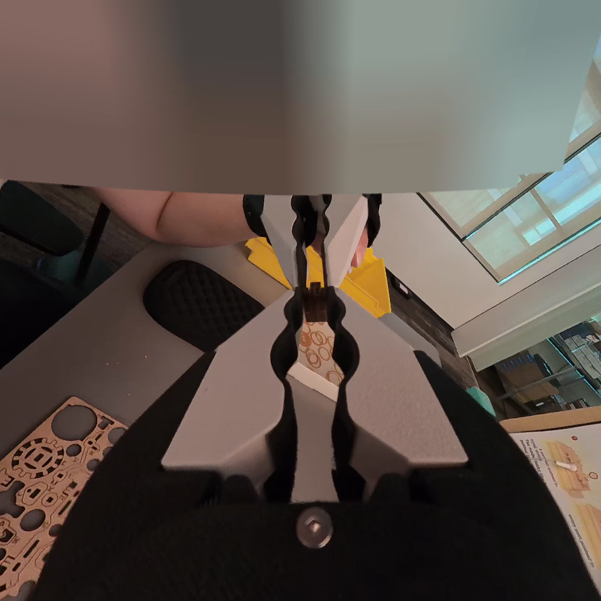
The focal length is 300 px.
Operator: So how far away from us is the spot at pixel (505, 260) in this picture? Report lengths in feet. Number only.
Robot: 10.1
Operator: So how far away from us is the spot at pixel (538, 357) in this picture? Report lengths in feet. Number only.
Robot: 10.3
Operator: Tell me which of the spot at pixel (524, 399) and the spot at pixel (132, 242) sits nearer to the lens.
Robot: spot at pixel (132, 242)
Operator: How far from the camera would you say the spot at pixel (88, 514) is? Report lengths in feet. Number only.
Robot: 0.2
Operator: Quick check: how far is the spot at pixel (524, 399) from the spot at pixel (132, 242)? Report lengths in feet. Number only.
Robot: 13.0
